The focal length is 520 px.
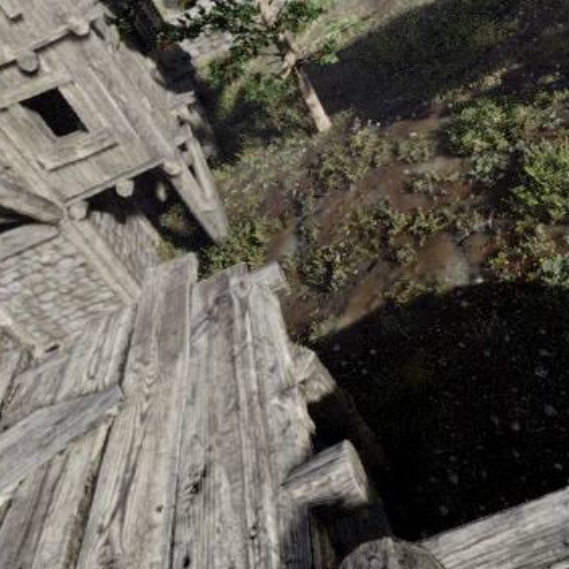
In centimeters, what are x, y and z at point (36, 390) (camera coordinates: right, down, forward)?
(-188, 77, 401)

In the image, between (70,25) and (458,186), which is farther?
(458,186)

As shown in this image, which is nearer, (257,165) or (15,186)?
(15,186)

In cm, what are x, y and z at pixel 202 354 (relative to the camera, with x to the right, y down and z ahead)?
(-54, 43, 348)

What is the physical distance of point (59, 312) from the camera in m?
10.9

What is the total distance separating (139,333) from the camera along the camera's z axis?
13.1 feet

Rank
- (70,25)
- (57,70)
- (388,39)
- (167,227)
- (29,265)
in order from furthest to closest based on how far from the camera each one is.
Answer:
1. (167,227)
2. (388,39)
3. (29,265)
4. (57,70)
5. (70,25)

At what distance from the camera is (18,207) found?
27.6 ft

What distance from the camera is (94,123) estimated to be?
8.63m

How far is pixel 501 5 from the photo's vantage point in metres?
11.5

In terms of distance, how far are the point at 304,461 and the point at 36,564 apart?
132 centimetres

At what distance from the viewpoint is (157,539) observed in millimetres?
2496

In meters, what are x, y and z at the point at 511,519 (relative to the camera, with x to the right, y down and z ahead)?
(0.78, 0.79, 1.96)

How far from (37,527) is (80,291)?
27.8 ft

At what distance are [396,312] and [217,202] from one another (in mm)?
5256

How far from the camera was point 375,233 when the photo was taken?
918 cm

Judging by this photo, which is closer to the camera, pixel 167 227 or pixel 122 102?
pixel 122 102

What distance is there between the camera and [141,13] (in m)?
12.4

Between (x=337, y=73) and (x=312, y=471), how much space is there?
1361cm

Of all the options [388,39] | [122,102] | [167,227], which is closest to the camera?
[122,102]

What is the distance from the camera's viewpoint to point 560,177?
751 centimetres

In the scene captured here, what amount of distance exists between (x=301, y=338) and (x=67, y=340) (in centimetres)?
582

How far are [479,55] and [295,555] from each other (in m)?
11.2
